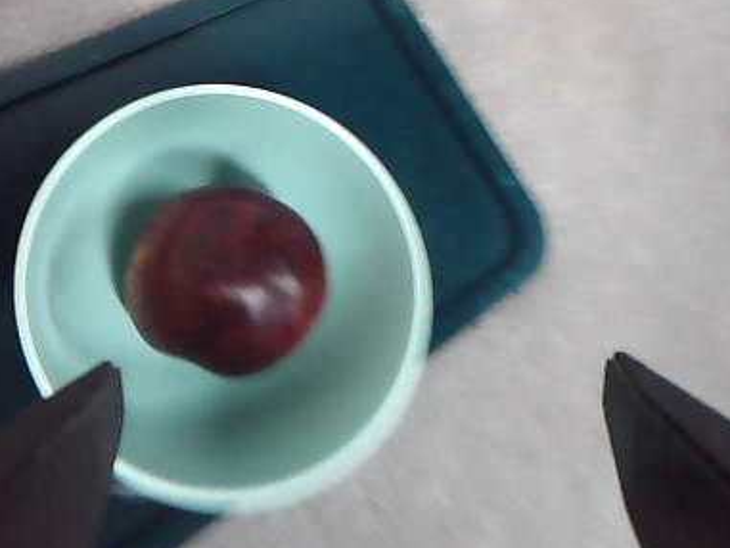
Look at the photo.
1. Looking down from my wrist, is the plum off to my left? (yes/no)
yes
2. Project the fingertip-to-plum vector onto the approach axis: how long is it?
about 12.6cm
